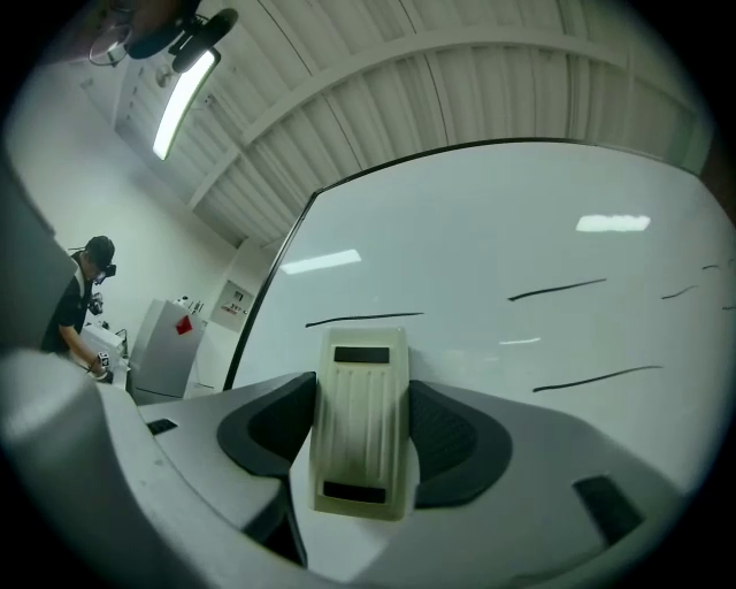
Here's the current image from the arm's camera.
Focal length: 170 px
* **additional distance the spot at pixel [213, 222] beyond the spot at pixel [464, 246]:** 1643 millimeters
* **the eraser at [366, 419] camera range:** 78 millimeters
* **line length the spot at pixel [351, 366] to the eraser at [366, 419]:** 29 millimeters
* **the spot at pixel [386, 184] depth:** 251 millimeters
